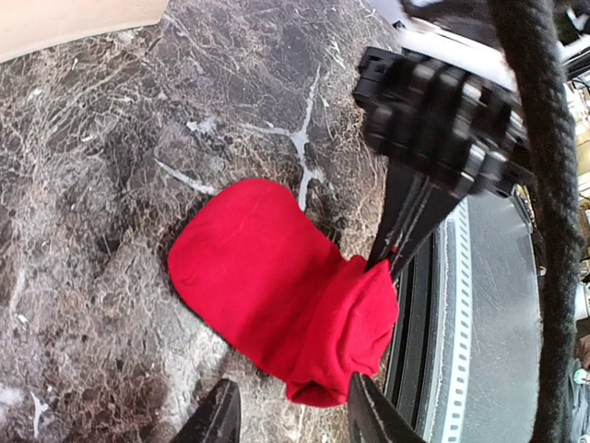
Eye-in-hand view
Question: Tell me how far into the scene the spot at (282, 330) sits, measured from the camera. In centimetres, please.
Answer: Approximately 14.6 cm.

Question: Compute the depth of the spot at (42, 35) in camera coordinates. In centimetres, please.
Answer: 11.0 cm or so.

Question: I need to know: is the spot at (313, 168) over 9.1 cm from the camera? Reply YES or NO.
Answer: YES

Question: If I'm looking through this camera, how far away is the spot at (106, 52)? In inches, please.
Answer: Approximately 5.6 in.

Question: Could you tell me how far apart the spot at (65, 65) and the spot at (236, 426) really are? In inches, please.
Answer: approx 7.2 in

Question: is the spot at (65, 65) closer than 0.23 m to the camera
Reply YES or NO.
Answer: YES

